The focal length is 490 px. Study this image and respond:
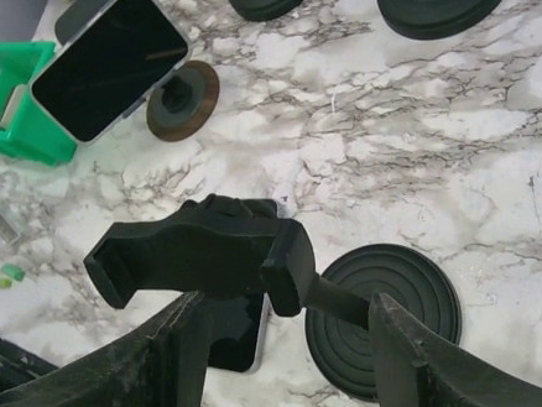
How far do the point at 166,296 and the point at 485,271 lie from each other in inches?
11.05

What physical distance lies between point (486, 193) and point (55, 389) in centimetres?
32.0

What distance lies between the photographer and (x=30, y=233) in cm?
59.5

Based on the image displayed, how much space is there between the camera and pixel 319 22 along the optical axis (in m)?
0.473

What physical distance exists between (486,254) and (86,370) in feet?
0.964

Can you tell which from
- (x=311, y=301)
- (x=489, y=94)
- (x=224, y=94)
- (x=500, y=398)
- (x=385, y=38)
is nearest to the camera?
(x=500, y=398)

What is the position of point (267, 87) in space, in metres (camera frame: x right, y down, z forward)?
(-0.002, -0.111, 0.478)

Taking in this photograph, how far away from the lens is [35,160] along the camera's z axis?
589mm

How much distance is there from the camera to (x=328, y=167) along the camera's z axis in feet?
1.346

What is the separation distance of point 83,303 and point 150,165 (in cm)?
15.9

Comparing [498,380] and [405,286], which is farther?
[405,286]

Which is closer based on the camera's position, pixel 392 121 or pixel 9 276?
pixel 392 121

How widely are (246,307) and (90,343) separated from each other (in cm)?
19.0

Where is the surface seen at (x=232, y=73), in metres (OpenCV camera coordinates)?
(-0.039, -0.132, 0.510)

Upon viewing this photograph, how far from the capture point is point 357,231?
0.376m

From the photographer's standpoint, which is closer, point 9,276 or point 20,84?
point 9,276

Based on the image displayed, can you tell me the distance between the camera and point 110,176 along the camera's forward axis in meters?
0.553

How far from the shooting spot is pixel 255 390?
0.372 m

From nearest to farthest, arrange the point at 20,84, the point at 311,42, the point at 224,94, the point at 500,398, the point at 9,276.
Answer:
the point at 500,398, the point at 311,42, the point at 224,94, the point at 9,276, the point at 20,84

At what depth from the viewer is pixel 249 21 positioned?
1.719 ft

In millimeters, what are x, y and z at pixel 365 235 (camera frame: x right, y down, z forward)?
(73, 25, 371)

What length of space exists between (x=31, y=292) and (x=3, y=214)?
13.4cm

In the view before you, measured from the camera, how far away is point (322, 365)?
0.338m
